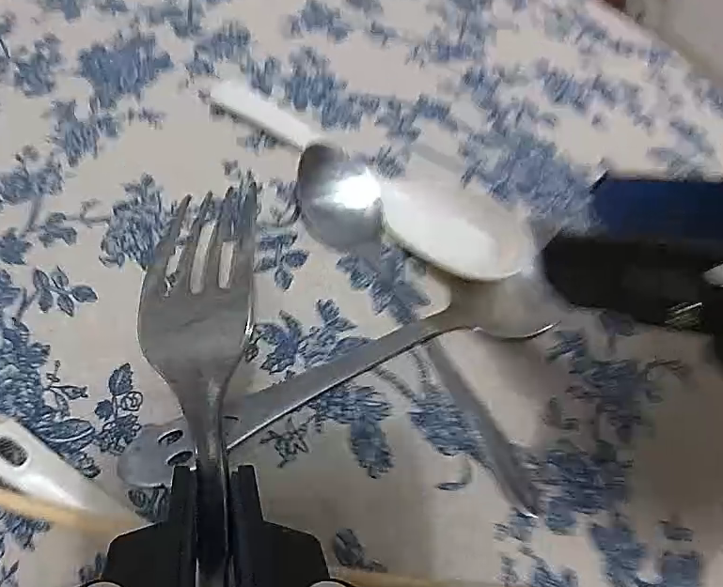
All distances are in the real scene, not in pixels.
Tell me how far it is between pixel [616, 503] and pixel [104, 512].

They're about 0.151 metres apart.

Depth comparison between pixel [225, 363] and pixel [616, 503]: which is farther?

Pixel [616, 503] lies farther out.

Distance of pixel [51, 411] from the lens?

Maybe 0.150 metres.

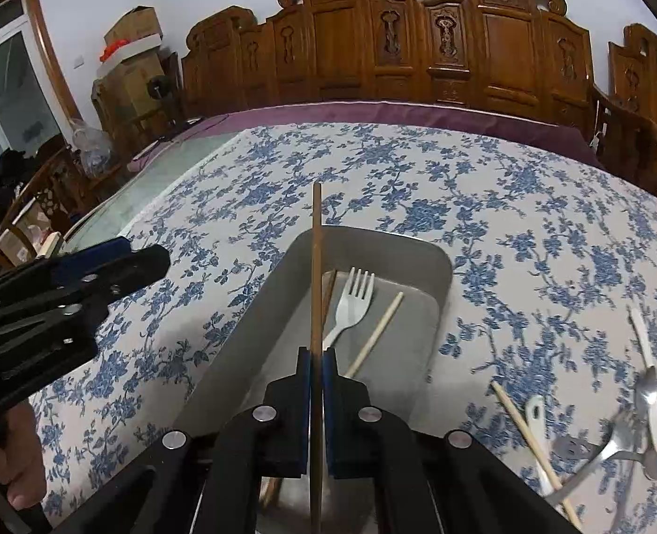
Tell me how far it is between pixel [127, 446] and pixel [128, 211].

They're about 0.497 metres apart.

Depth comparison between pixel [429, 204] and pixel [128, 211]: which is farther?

Pixel [128, 211] lies farther out.

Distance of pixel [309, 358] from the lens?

Maybe 0.110 metres.

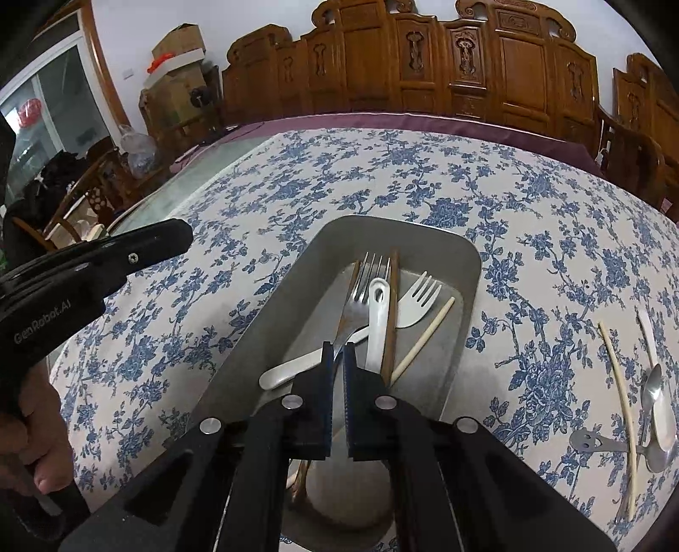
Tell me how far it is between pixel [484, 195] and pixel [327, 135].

They're about 0.368 metres apart.

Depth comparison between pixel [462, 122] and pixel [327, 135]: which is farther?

Pixel [462, 122] lies farther out.

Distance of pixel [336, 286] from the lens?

Maybe 0.230 metres.

